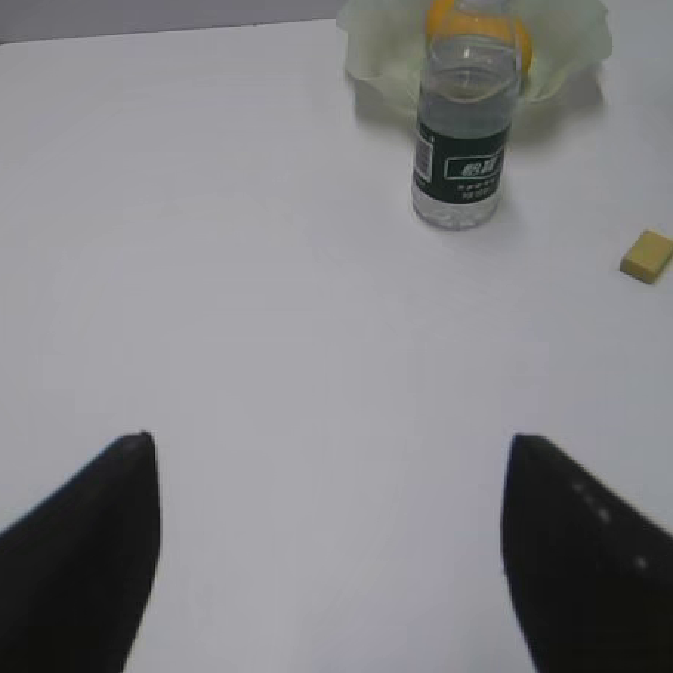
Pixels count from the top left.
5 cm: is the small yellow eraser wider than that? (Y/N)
N
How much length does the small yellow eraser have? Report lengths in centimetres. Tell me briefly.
Roughly 3.3 cm at its longest.
